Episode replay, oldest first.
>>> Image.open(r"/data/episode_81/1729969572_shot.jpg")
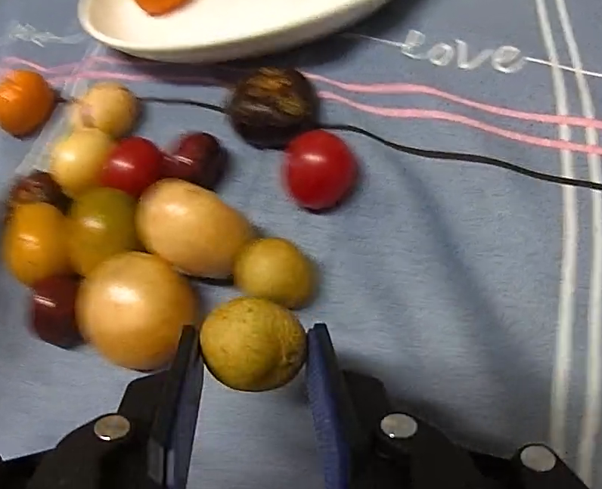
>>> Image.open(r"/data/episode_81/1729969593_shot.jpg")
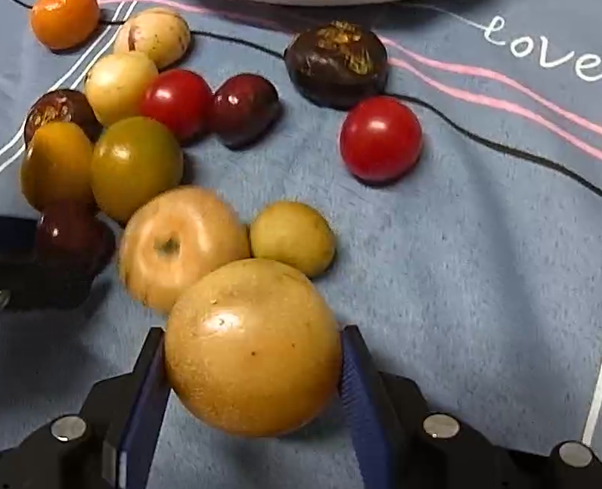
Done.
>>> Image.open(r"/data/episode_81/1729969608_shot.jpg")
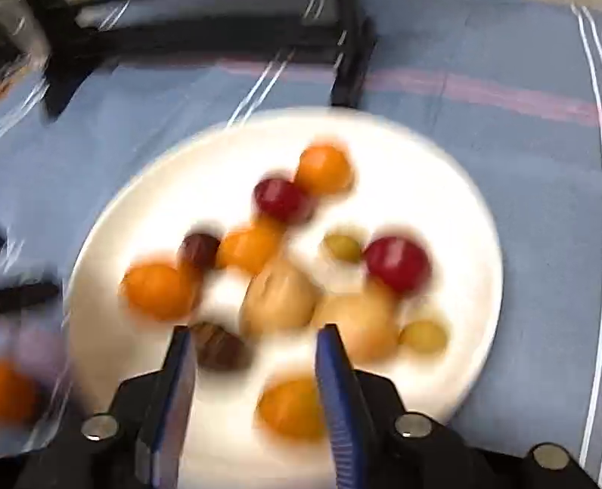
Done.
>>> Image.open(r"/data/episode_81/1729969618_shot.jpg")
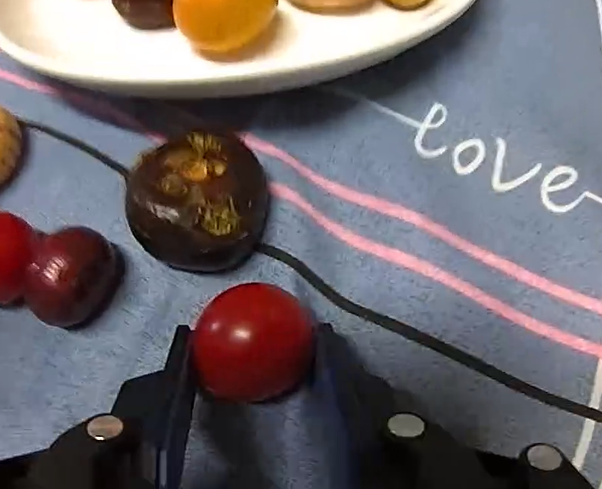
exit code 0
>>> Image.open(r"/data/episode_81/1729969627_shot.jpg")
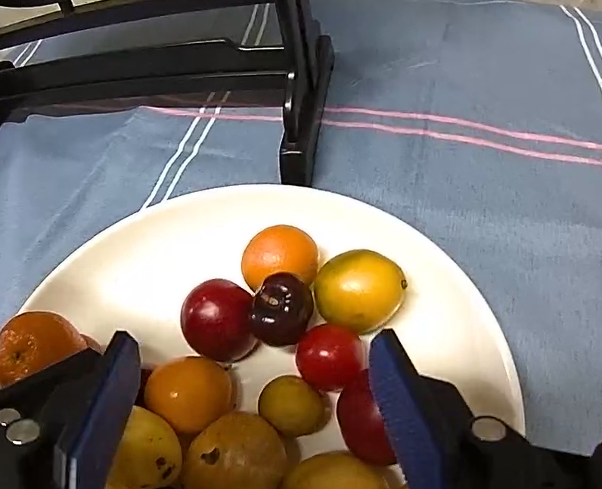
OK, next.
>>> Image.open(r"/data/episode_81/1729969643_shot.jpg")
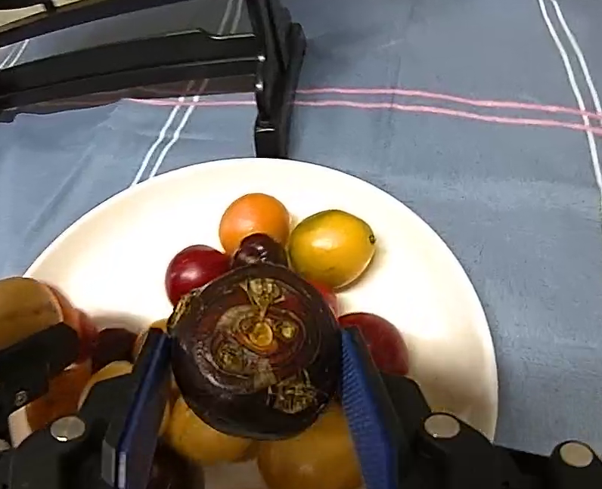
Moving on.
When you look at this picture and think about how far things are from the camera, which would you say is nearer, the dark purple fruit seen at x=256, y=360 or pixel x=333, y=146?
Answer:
dark purple fruit seen at x=256, y=360
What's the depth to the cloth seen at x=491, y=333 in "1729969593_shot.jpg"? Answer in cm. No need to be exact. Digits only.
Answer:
14
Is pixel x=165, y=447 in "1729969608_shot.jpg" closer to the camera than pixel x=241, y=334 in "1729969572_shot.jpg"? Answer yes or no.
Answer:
yes
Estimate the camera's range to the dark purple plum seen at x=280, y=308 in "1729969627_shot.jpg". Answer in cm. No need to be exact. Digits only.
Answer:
19
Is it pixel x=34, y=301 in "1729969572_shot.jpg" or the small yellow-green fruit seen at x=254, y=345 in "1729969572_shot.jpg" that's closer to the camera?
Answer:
small yellow-green fruit seen at x=254, y=345 in "1729969572_shot.jpg"
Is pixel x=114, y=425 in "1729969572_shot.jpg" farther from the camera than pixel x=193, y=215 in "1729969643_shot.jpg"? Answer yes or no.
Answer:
no
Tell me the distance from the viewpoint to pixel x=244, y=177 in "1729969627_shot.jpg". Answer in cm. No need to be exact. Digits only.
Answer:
30
